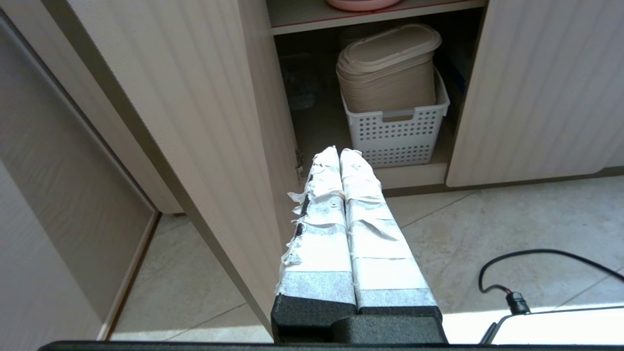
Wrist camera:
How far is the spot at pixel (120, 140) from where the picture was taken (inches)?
I'd say 28.9 in.
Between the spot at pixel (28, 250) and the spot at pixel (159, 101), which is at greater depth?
It's the spot at pixel (28, 250).
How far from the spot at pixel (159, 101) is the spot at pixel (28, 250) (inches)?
About 22.4 in.
